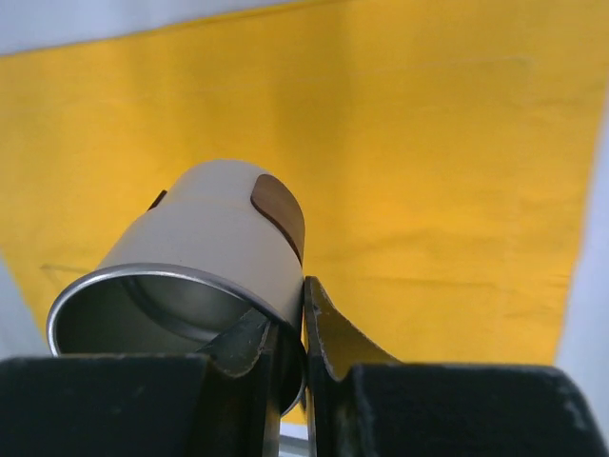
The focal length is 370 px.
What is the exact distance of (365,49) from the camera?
0.769 feet

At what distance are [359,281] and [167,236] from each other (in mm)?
218

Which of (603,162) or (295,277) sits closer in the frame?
(295,277)

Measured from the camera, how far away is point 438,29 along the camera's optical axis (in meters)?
0.22

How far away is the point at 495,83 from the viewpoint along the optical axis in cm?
22.2

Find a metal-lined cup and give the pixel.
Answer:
(209, 237)

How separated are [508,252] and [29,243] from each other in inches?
18.57

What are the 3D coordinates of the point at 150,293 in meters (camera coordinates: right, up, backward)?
(-0.063, -0.026, -0.153)

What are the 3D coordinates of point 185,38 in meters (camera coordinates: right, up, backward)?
(-0.085, 0.138, -0.264)

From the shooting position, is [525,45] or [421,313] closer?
[525,45]

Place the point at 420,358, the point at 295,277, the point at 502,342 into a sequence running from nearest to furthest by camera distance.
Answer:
1. the point at 295,277
2. the point at 502,342
3. the point at 420,358

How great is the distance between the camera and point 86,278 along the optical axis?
0.338 feet

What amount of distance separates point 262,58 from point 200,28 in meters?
0.05

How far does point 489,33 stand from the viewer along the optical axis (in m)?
0.21

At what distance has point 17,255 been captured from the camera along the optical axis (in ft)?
1.39

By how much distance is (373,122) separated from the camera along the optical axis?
252 mm

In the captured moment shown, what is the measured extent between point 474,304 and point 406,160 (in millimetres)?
125

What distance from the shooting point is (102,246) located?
1.237ft
